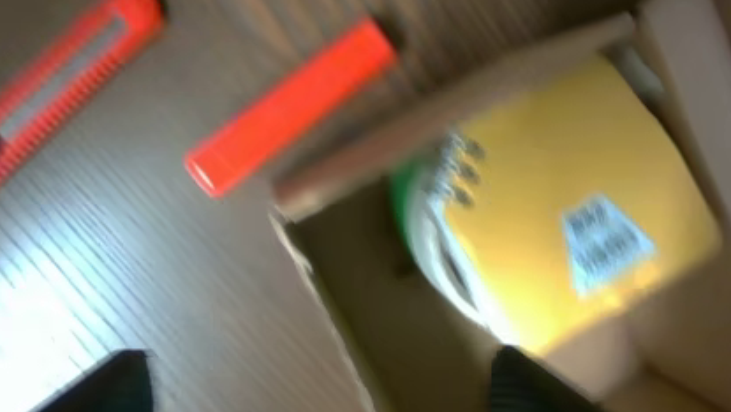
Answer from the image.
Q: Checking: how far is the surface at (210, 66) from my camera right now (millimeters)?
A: 262 millimeters.
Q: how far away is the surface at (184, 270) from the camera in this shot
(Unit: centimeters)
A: 27.2 centimeters.
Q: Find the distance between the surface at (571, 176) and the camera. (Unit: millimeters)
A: 195 millimeters.
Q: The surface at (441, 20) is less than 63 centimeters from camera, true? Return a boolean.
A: True
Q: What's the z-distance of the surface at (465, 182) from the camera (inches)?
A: 7.5 inches.
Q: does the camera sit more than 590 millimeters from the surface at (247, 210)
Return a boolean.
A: False
